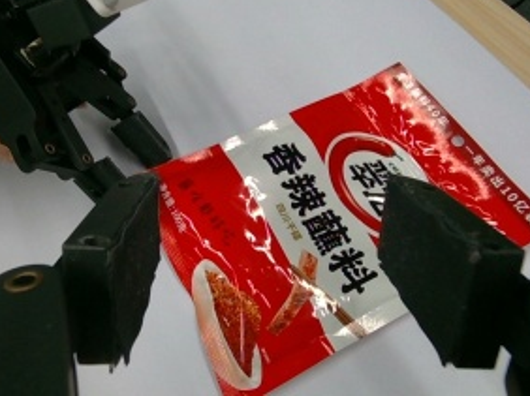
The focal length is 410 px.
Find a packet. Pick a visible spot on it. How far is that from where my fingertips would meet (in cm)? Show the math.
Where the fingertips would meet: at (263, 194), depth: about 11.2 cm
Packet: at (271, 198), depth: about 26.6 cm
Forward = object depth - fingertip depth = 26.6 - 11.2 = 15.4 cm
Right of the fingertips: about 1.8 cm
Down from the fingertips: about 1.1 cm
Total distance = sqrt(forward^2 + right^2 + down^2) = sqrt(15.4^2 + 1.8^2 + 1.1^2) = 15.5 cm
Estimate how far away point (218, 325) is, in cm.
23.6
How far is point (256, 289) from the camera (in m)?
0.240
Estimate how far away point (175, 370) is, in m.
0.235
